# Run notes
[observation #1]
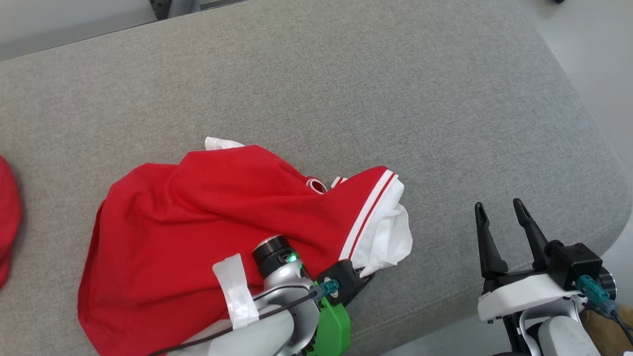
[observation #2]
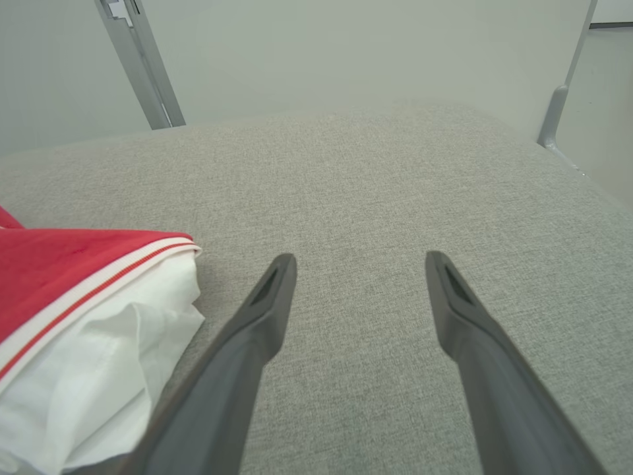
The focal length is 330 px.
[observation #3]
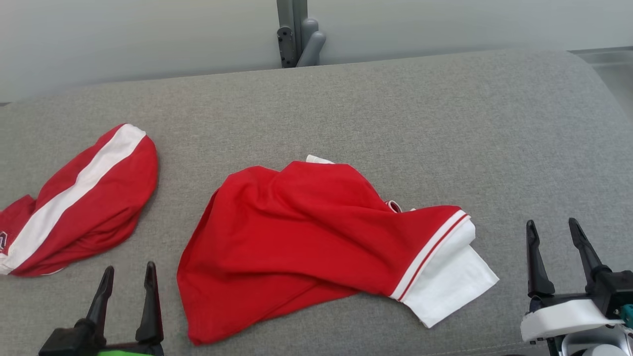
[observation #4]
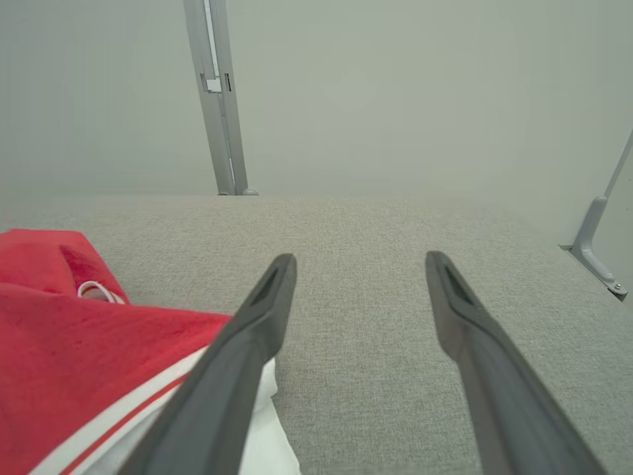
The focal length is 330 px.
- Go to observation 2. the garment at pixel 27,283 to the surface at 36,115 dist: 731 mm.
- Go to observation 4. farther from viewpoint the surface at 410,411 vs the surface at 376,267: The surface at 376,267.
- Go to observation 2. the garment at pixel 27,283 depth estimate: 161 mm.
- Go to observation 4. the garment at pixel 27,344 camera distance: 180 mm.
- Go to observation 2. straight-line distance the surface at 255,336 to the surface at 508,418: 55 mm.
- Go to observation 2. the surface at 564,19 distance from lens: 691 mm.
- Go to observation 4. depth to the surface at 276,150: 778 mm.
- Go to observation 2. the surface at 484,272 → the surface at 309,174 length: 169 mm.
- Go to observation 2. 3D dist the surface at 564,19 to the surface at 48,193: 1027 mm.
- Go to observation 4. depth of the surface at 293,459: 181 mm.
